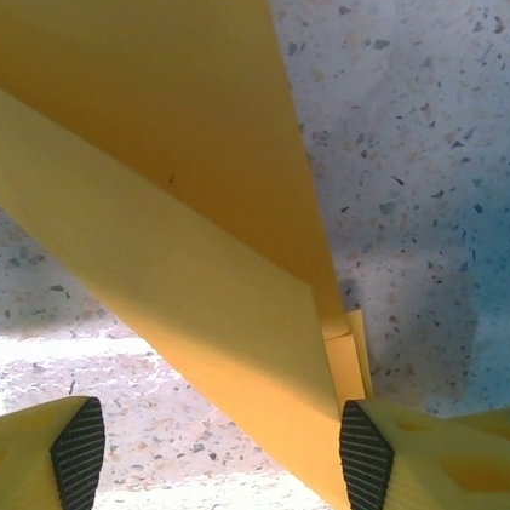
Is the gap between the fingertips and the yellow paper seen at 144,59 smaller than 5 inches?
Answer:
Yes.
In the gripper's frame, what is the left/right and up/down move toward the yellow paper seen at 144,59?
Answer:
0.6 inches left / 2.5 inches up.
